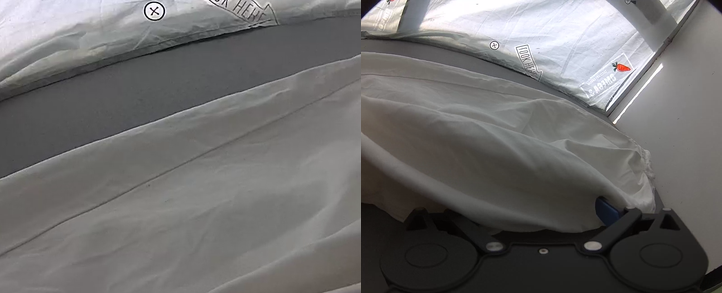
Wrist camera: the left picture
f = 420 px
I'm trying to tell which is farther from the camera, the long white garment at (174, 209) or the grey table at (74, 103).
The grey table.

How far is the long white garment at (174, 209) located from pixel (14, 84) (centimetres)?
Approx. 32.6 centimetres.

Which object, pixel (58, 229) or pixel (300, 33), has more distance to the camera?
Pixel (300, 33).

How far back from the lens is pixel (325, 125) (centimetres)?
Approx. 32.4 centimetres.

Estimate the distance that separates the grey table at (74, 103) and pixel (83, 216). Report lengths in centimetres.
Approx. 21.7 centimetres.

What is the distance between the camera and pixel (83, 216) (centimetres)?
Approx. 26.6 centimetres.

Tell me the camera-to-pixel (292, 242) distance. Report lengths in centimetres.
Approx. 23.3 centimetres.

